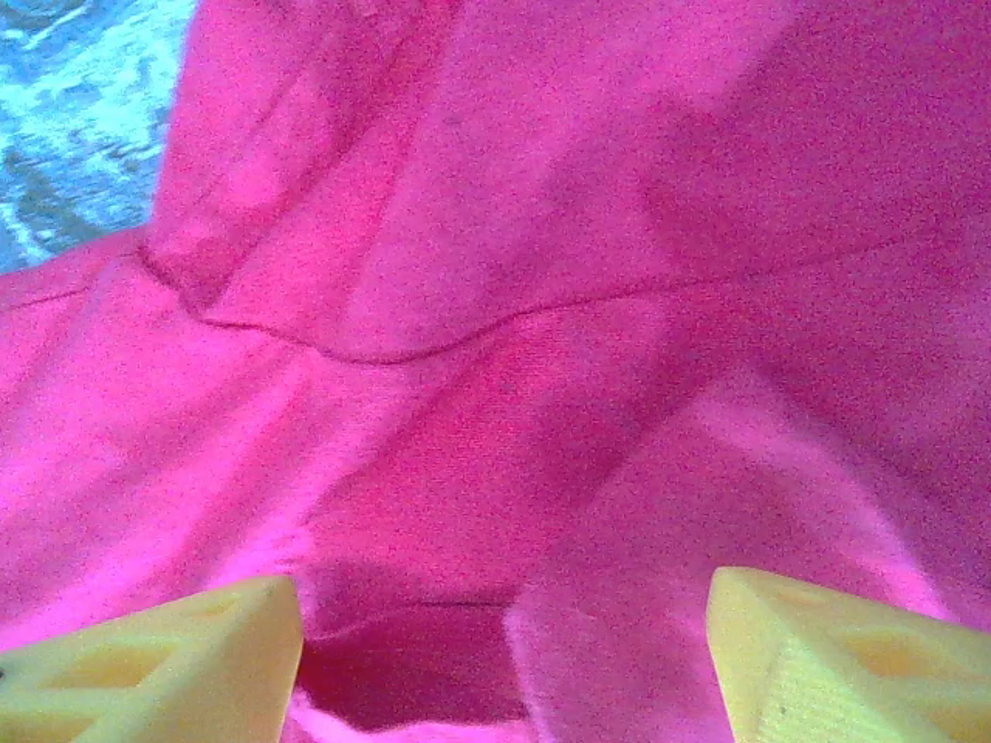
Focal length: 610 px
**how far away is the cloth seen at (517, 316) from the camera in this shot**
13.6 cm.

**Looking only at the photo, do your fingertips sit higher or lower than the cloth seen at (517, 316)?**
Lower.

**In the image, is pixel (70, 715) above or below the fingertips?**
Below.

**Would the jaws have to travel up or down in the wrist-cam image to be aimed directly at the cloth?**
Up.

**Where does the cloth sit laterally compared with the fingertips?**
Right by 0.4 cm.

